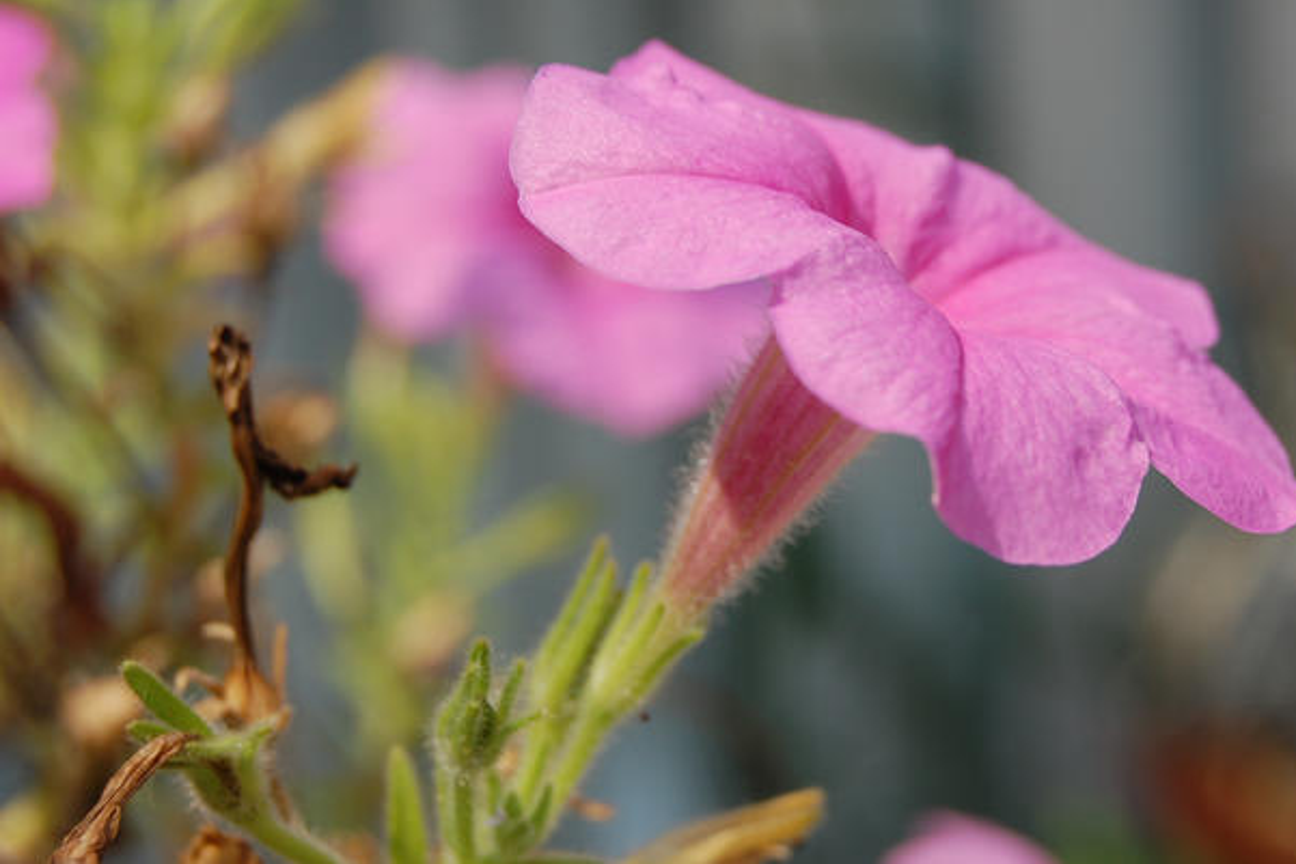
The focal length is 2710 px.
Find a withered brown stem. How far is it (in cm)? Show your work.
Location: (249, 509)
Edge pixels: (236, 328), (249, 716)
Apparent size = sqrt((249 - 236)**2 + (716 - 328)**2) = 388 px
Actual size ~ 2.9 cm
Distance from the camera = focal length * actual size / apparent size = 2710 * 2.9 / 388 = 20.3 cm
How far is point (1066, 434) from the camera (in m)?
0.197
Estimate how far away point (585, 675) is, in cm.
21.2
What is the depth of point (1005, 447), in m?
0.193
